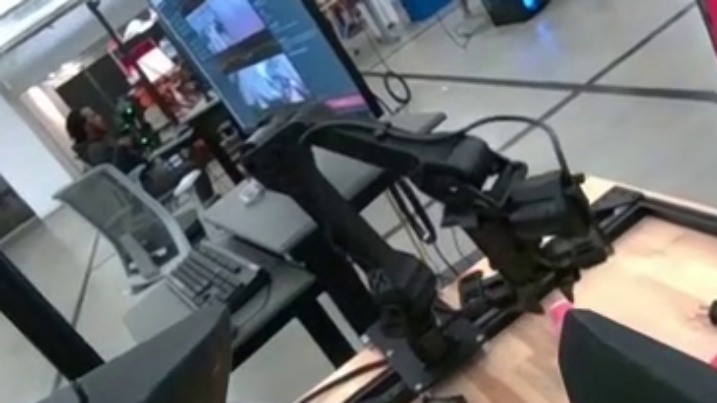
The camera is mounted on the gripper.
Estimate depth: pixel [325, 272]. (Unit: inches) 50.1 inches
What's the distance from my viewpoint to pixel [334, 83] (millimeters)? 1147 millimeters
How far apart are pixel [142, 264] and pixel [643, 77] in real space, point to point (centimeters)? 280.9 centimeters
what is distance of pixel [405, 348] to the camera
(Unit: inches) 36.0 inches
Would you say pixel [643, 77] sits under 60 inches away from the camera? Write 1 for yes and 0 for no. 0
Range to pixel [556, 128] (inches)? 135.2 inches
